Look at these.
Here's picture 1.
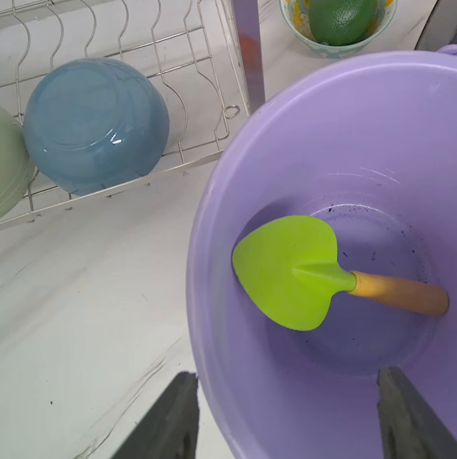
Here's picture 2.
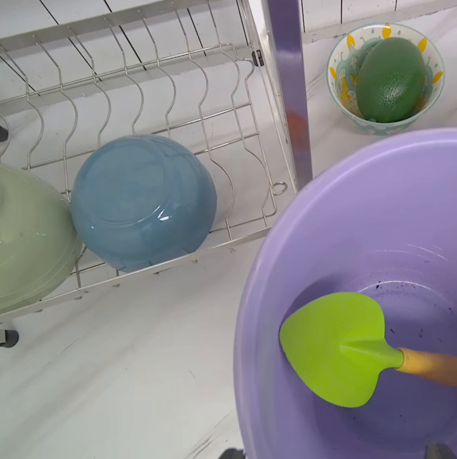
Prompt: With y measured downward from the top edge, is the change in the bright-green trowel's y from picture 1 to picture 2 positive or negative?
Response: positive

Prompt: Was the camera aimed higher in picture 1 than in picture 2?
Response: no

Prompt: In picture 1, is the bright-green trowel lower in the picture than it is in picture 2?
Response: no

